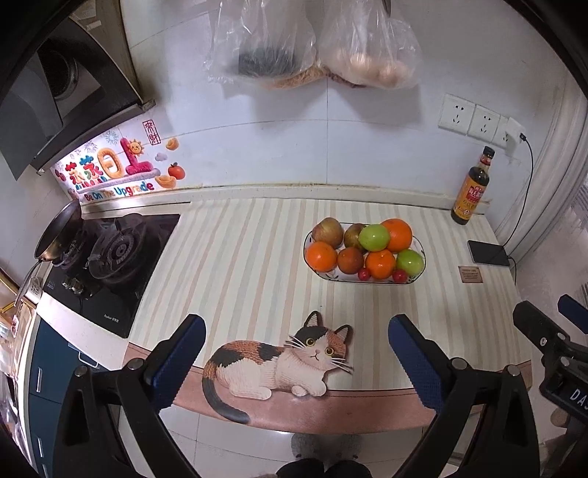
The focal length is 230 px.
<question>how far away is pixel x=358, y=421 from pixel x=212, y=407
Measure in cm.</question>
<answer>Roughly 26.1 centimetres.</answer>
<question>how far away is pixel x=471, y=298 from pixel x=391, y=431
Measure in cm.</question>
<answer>Roughly 34.3 centimetres.</answer>
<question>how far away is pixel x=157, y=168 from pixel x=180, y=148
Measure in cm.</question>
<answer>Roughly 13.1 centimetres.</answer>
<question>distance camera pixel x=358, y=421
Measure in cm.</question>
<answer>Roughly 29.1 centimetres.</answer>
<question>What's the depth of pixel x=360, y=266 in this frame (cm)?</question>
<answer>Roughly 43.3 centimetres.</answer>
